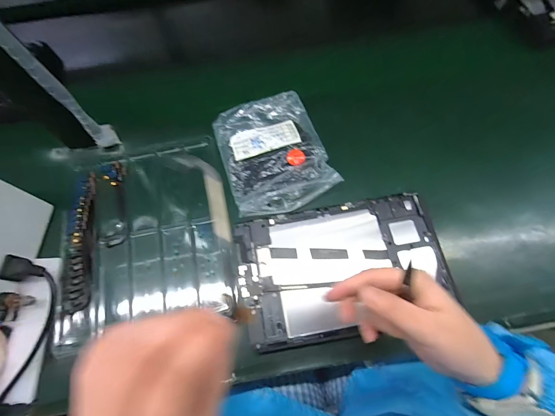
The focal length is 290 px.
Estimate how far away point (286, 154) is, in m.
0.40
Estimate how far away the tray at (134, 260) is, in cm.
40.5
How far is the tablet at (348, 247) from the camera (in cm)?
34.9
